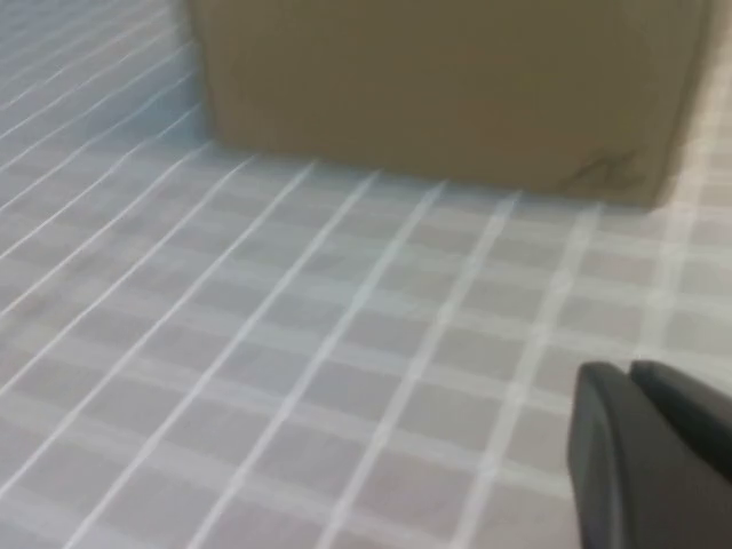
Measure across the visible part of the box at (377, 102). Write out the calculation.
Physical size ≈ 31.0 cm
Opposite edges: (208, 102), (692, 102)
Size in pixels = 692 − 208 = 484 px
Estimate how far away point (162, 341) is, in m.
0.360
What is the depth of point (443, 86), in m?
0.403
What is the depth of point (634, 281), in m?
0.355
